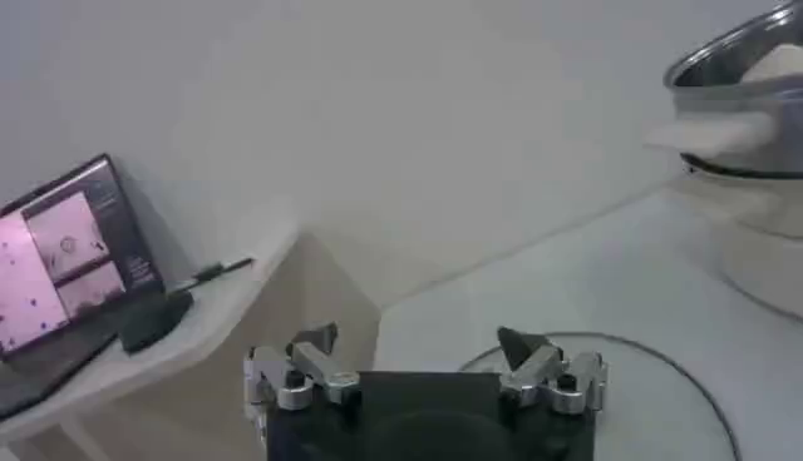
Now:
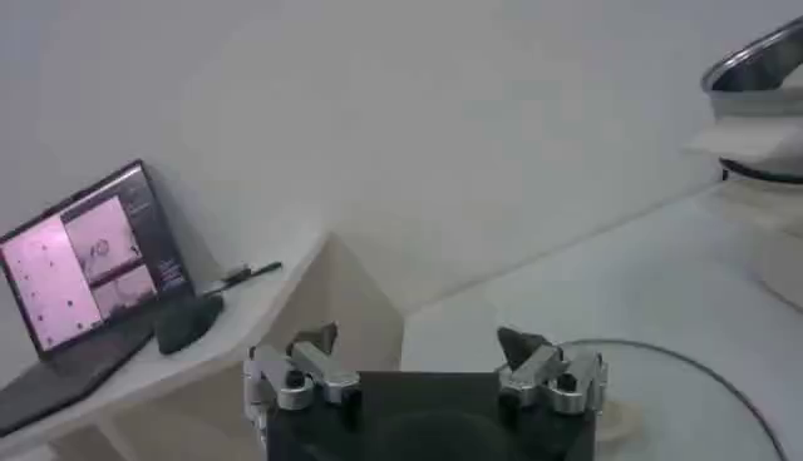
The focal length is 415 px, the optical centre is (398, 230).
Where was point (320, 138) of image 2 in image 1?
[293, 132]
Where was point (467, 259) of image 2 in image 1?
[442, 255]
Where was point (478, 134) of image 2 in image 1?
[452, 129]
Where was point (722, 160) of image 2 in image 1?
[682, 156]
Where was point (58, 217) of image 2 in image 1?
[19, 213]
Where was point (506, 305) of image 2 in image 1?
[480, 299]
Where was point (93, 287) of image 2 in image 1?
[58, 285]
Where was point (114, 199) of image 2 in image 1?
[79, 195]
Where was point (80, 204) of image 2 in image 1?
[43, 200]
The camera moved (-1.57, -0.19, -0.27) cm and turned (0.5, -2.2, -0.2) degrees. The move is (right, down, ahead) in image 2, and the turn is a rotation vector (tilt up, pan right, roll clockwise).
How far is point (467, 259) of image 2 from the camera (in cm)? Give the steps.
In image 1: (442, 255)
Lens distortion: small
Without the rotation = (442, 255) rotated by (-0.5, 2.2, 0.2) degrees = (458, 259)
Shift in x = 458 - 467 = -9 px, too small to triangulate
Estimated depth ≈ 71.6 cm
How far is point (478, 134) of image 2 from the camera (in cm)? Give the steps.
In image 1: (452, 129)
Lens distortion: small
Without the rotation = (452, 129) rotated by (-0.5, 2.2, 0.2) degrees = (469, 132)
Shift in x = 469 - 478 = -9 px, too small to triangulate
Estimated depth ≈ 64.2 cm
